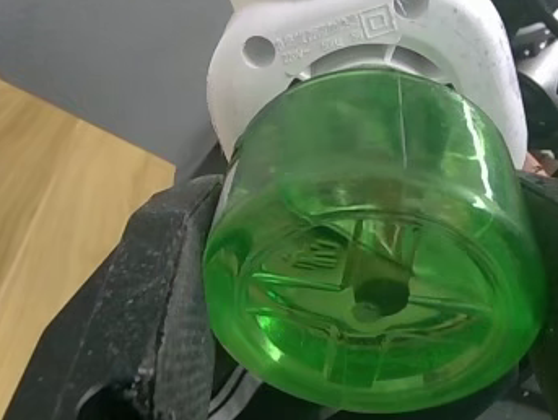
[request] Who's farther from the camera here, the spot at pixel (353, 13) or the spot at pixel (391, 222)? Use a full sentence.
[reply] Checking the spot at pixel (353, 13) against the spot at pixel (391, 222), the farther from the camera turns out to be the spot at pixel (353, 13).
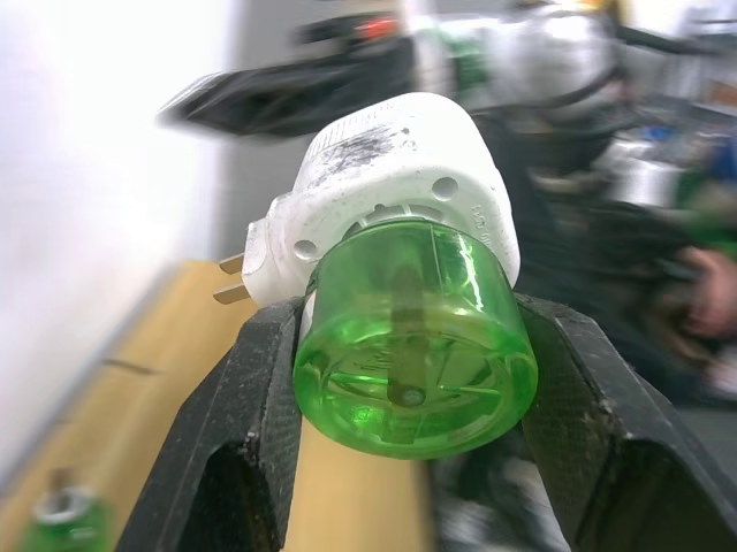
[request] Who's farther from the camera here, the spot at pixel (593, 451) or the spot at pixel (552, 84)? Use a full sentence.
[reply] Checking the spot at pixel (593, 451) against the spot at pixel (552, 84), the farther from the camera turns out to be the spot at pixel (552, 84).
